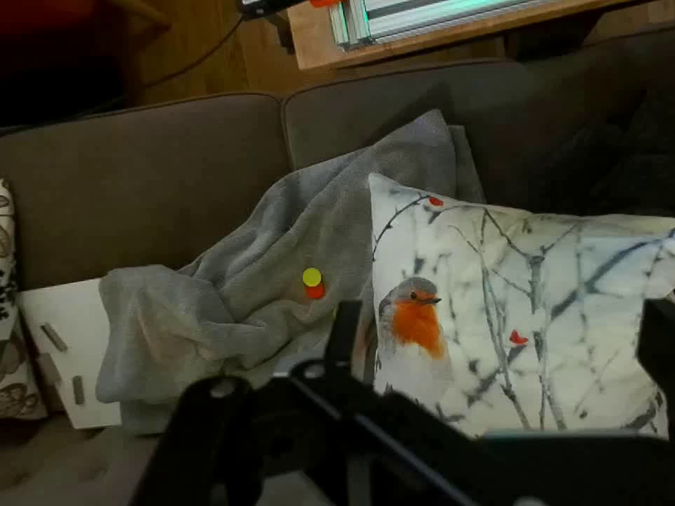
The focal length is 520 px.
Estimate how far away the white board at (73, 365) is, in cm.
104.0
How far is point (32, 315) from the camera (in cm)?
99.4
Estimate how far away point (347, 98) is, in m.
0.842
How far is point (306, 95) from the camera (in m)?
0.858
